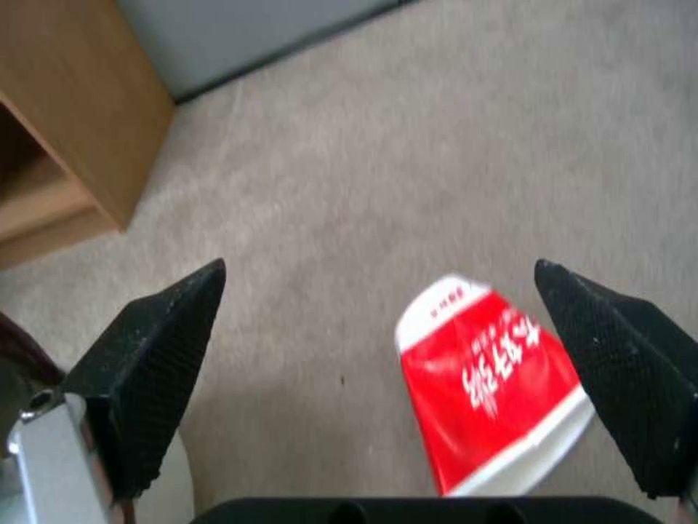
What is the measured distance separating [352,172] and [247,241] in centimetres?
17.4

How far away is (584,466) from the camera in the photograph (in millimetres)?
252

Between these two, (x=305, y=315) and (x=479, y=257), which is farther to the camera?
(x=305, y=315)

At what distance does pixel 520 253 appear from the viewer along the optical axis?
358 millimetres

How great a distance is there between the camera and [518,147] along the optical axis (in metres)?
0.43

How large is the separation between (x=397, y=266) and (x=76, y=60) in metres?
0.62

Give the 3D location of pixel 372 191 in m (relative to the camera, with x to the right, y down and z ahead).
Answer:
(0.033, -0.073, 0.478)

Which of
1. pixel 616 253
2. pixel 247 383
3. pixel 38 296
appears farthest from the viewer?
pixel 38 296

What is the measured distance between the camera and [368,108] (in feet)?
1.91

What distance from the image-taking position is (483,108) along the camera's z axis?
0.49 m

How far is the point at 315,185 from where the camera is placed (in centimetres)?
52.5

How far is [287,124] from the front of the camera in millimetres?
642

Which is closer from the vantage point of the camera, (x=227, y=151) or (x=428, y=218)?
(x=428, y=218)

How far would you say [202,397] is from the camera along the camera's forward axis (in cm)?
42.5

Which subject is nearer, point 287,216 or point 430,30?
point 287,216

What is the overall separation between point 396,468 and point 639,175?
1.094ft

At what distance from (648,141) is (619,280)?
0.15 meters

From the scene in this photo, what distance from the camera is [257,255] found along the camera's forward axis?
508 millimetres

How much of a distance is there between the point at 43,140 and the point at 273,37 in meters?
0.44

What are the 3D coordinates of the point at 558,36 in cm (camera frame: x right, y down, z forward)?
(31.3, -25.3, 51.8)

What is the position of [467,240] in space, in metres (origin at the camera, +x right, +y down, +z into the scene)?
(0.131, -0.019, 0.388)

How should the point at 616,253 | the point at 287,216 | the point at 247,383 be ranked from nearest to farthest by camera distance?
the point at 616,253
the point at 247,383
the point at 287,216

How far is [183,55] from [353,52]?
1.269ft
